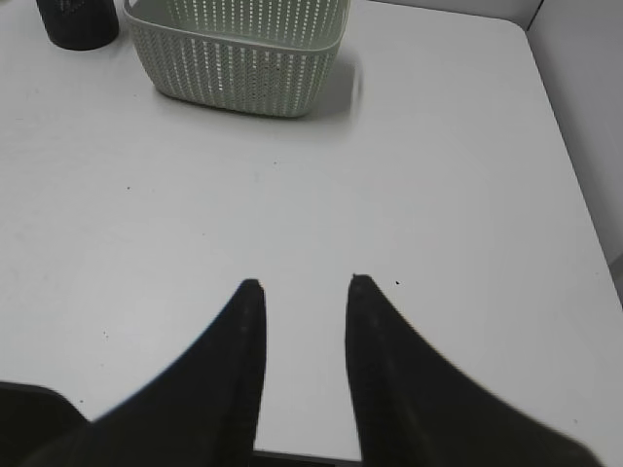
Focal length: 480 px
the pen holder located at column 79, row 23 depth from viewpoint (inches):
20
lens-to-basket located at column 238, row 63 distance (inches):
17
point-to-point distance the point at column 486, row 227–the basket located at column 238, row 63 (inches):
11
